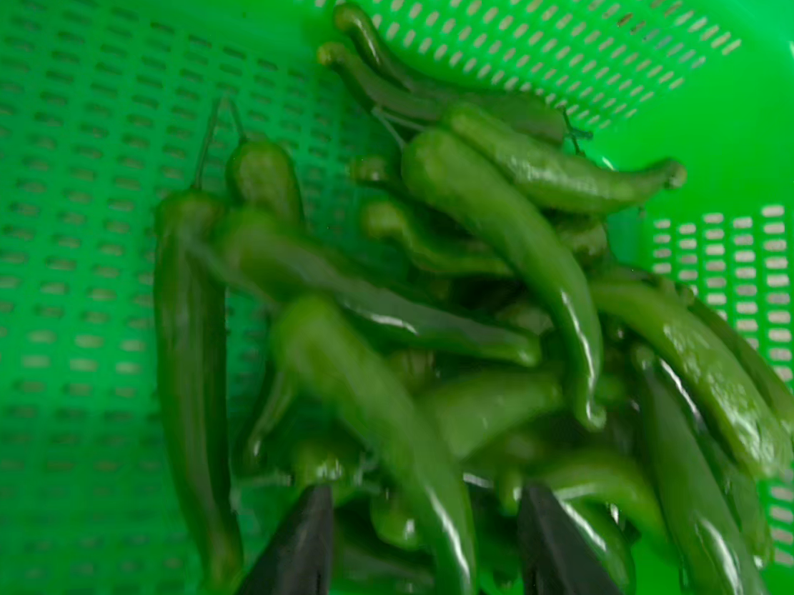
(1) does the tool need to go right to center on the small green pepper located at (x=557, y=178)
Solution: yes
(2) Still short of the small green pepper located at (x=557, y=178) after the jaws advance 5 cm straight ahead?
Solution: yes
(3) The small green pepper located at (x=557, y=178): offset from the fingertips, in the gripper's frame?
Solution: 4.3 cm to the right; 3.3 cm up; 8.9 cm forward
